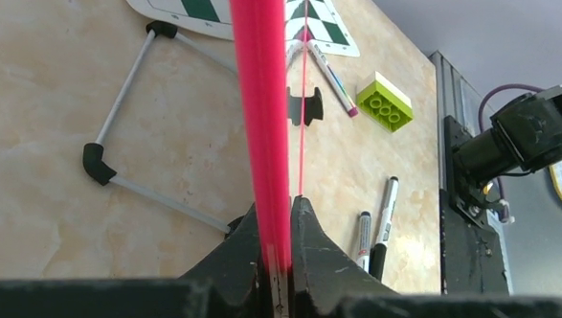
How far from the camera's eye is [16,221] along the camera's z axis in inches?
7.92

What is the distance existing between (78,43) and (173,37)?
82 millimetres

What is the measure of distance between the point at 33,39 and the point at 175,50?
105 mm

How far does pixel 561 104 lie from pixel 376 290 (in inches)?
20.69

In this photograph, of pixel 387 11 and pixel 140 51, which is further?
pixel 387 11

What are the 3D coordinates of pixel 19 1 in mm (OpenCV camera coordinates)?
(-169, -102, 263)

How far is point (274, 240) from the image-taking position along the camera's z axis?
8.6 cm

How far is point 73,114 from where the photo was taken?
24.8 cm

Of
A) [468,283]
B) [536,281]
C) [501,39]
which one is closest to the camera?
[468,283]

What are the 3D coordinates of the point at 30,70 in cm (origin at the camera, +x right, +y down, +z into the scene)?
(-15.0, -5.3, 24.4)

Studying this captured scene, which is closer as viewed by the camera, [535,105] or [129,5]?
[129,5]

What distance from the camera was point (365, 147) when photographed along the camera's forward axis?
45.1 centimetres

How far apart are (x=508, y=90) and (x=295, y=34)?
56.4 cm

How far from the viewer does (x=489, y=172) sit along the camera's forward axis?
540 mm

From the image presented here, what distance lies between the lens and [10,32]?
248 mm

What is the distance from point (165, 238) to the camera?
0.247 metres

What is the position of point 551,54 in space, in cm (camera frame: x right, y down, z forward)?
(50.5, -19.6, 76.3)

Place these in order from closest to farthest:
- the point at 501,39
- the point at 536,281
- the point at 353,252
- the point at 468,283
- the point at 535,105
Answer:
the point at 353,252 → the point at 468,283 → the point at 535,105 → the point at 536,281 → the point at 501,39

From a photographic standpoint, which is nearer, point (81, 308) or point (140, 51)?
point (81, 308)

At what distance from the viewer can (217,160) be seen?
30.4 centimetres

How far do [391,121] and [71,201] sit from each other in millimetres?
378

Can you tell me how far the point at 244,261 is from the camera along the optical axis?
92 millimetres

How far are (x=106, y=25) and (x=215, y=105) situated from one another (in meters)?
0.099
